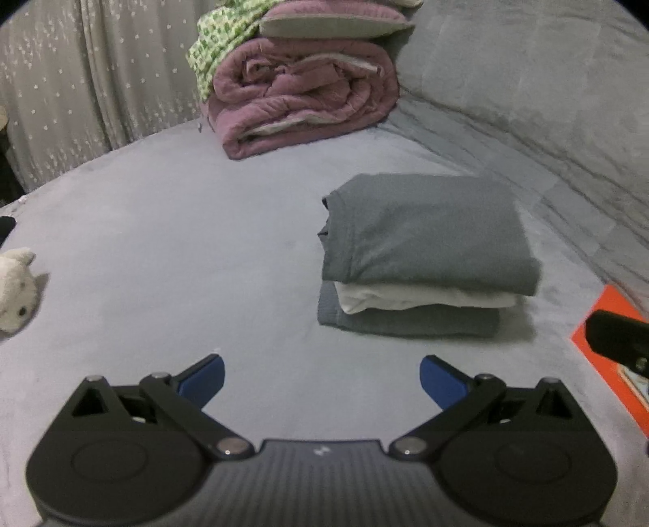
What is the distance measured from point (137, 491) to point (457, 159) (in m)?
0.67

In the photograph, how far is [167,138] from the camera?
3.062 ft

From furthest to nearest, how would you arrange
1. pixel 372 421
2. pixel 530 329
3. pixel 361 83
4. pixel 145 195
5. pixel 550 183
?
pixel 361 83, pixel 145 195, pixel 550 183, pixel 530 329, pixel 372 421

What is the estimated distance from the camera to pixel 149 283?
0.38 m

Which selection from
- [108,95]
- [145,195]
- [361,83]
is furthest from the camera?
[108,95]

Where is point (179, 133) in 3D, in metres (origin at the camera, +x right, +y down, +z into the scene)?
(-0.532, -0.565, 0.943)

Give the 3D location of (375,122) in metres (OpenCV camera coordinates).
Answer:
(0.149, -0.450, 0.745)

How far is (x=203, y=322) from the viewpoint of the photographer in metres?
0.33

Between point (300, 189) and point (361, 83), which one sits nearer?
point (300, 189)

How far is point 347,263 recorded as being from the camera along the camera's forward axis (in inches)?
9.91

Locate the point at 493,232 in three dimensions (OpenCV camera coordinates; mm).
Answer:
(155, -47, 240)

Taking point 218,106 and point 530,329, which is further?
point 218,106

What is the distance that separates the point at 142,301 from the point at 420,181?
383mm

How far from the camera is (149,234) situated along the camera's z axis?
471mm

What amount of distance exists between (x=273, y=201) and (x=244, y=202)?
5.4 centimetres

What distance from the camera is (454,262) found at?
0.753 feet

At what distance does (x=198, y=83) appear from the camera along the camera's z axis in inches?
27.12

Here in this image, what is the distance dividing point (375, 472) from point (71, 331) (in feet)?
1.52

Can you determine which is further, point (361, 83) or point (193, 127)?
point (193, 127)

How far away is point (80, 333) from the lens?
32.2cm

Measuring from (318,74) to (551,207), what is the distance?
0.60 metres

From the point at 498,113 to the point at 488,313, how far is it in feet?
1.48

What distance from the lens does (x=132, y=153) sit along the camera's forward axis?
2.875ft
